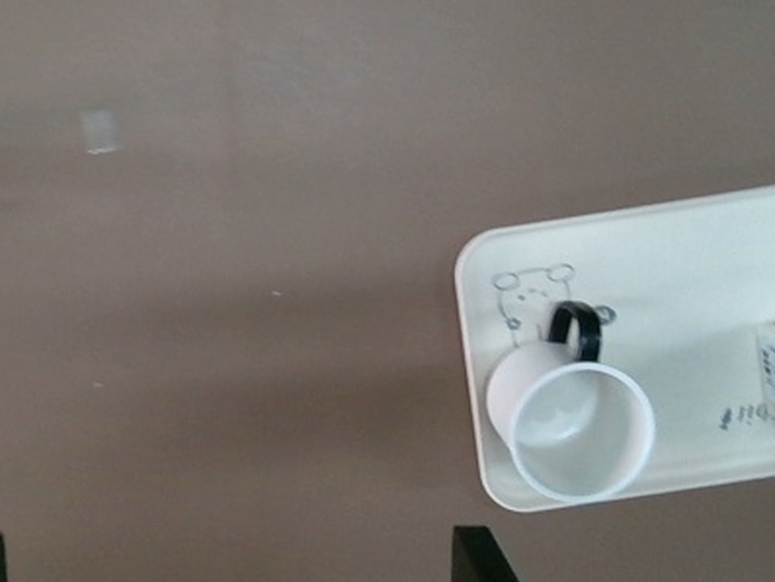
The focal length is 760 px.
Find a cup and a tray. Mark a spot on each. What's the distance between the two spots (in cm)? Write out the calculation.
Cup: pixel (572, 418), depth ~ 57.5 cm
Tray: pixel (686, 276), depth ~ 56.2 cm
Gap across the image ~ 13.5 cm
Depth gap = 57.5 - 56.2 = 1.3 cm
Distance = sqrt(gap across the image**2 + depth gap**2) = sqrt(13.5**2 + 1.3**2) = 13.6 cm
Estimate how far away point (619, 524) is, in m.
0.59
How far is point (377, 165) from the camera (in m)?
0.56
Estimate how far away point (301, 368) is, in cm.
57.4
